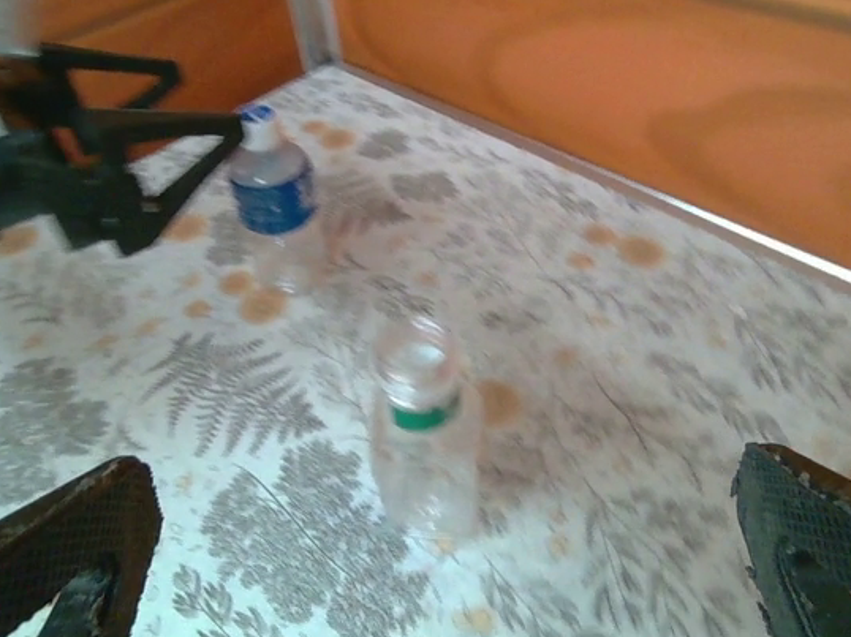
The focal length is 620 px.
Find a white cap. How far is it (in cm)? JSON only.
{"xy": [261, 135], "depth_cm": 43.4}
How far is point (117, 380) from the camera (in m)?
0.478
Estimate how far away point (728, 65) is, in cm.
51.1
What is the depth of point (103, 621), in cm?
8.1
